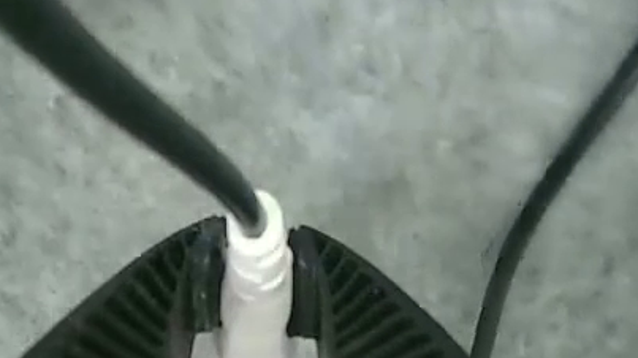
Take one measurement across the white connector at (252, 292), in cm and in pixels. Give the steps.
Physical size ~ 1.1 cm
Edges: (222, 292), (292, 292)
Size in the image = 292 - 222 = 70 px
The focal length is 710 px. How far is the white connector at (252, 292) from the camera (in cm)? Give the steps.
Depth = focal length * physical size / size in the image = 710 * 1.1 / 70 = 11.2 cm
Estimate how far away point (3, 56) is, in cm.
14.7
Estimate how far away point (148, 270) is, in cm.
11.0
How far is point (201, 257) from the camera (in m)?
0.114
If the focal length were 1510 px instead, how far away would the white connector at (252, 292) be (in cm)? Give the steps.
Depth = focal length * physical size / size in the image = 1510 * 1.1 / 70 = 23.7 cm
